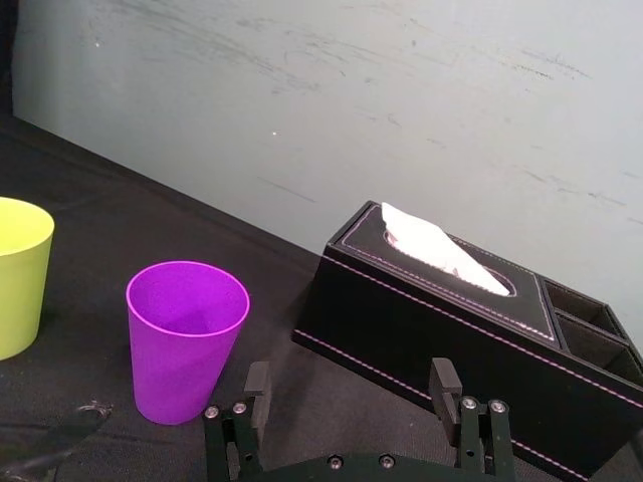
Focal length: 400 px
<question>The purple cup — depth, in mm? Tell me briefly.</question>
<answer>The purple cup sits about 186 millimeters away.</answer>
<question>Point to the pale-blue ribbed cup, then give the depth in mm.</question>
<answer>There isn't a pale-blue ribbed cup in this view.</answer>
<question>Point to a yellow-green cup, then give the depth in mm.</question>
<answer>(20, 276), 207 millimeters</answer>
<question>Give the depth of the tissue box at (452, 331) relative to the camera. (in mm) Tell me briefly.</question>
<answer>I'd say 272 millimeters.</answer>
